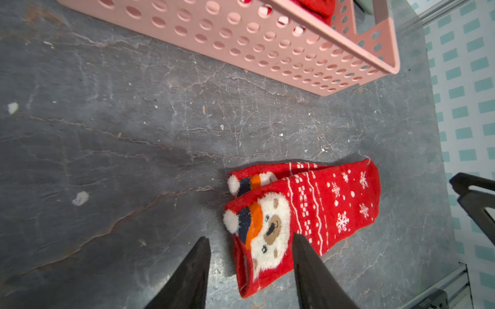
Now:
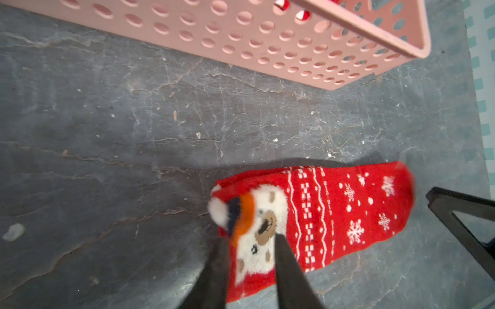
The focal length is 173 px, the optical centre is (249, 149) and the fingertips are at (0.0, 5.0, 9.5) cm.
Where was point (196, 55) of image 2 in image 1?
[220, 61]
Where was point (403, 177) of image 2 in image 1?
[372, 171]
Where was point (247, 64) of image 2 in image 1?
[260, 70]
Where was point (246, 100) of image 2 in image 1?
[258, 100]
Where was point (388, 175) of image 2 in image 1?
[363, 171]
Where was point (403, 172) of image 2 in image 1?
[371, 168]
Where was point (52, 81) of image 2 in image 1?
[109, 75]
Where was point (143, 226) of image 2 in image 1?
[180, 200]
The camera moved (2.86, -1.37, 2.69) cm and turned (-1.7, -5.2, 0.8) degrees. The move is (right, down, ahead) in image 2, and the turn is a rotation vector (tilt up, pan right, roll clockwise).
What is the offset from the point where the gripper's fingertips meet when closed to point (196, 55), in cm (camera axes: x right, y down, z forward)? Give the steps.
Match in image 1: (220, 61)
Lens distortion: small
Without the rotation = (220, 61) rotated by (1.7, 5.2, -0.8) degrees = (234, 56)
Disparity in x = 234 - 196 = 38 px
Pixels from centre = 234 - 249 = -15 px
Depth = (focal length * move right - pixels from centre * move ahead) / disparity = (173 * 2.86 - (-15) * 2.69) / 38 = (494.78 - (-40.35)) / 38 = 535.13 / 38 = 14.1 cm
Right of the camera: about -4.3 cm
Down from the camera: about -7.2 cm
Offset = (right, down, depth) - fingertips = (-4.3, -7.2, 14.1) - (0.0, 5.0, 9.5) = (-4.3, -12.2, 4.6) cm
Between the fingers? no
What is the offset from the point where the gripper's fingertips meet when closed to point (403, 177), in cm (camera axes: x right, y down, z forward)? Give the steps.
Match in image 1: (372, 171)
Lens distortion: small
Without the rotation = (372, 171) rotated by (1.7, 5.2, -0.8) degrees = (397, 165)
Disparity in y = 165 - 177 = -12 px
Pixels from centre = 165 - 149 = 16 px
Depth = (focal length * move down - pixels from centre * move ahead) / disparity = (173 * (-1.37) - 16 * 2.69) / (-12) = (-237.01 - 43.04) / (-12) = -280.05 / (-12) = 23.3 cm
Right of the camera: about 20.6 cm
Down from the camera: about 3.5 cm
Offset = (right, down, depth) - fingertips = (20.6, 3.5, 23.3) - (0.0, 5.0, 9.5) = (20.6, -1.5, 13.8) cm
Between the fingers? no
